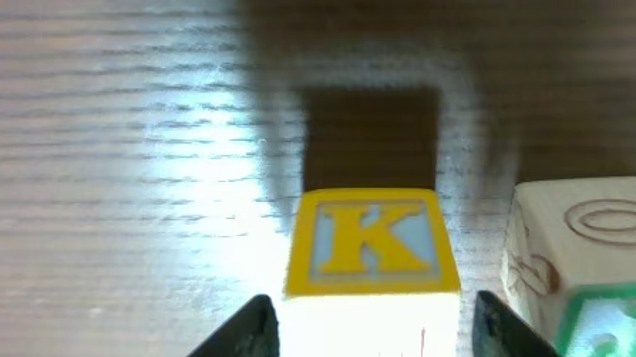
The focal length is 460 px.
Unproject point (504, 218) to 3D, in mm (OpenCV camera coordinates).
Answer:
(41, 9, 99)

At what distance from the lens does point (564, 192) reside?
0.295 ft

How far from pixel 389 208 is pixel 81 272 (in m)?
0.077

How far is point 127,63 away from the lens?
87 mm

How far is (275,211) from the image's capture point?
0.103m

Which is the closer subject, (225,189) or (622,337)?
(622,337)

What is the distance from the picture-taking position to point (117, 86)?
0.090 metres

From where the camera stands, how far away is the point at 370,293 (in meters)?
0.073

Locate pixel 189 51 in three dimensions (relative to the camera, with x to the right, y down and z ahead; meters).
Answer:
(-0.023, -0.023, 0.085)

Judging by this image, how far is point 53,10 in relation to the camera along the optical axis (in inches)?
3.27

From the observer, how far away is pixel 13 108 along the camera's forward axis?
0.094 metres

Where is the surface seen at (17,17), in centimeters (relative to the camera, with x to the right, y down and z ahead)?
(-5.2, -2.8, 8.4)

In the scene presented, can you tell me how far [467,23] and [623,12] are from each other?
1.07 inches

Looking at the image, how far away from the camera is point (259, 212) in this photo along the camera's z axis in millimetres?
104

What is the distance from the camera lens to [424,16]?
78 millimetres

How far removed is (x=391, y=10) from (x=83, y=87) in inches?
2.32

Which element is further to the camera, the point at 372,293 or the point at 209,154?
the point at 209,154

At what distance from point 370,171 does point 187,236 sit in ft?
0.147

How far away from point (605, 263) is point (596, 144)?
0.087 feet

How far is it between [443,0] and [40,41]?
7.1 cm

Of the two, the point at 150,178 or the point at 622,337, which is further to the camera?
the point at 150,178
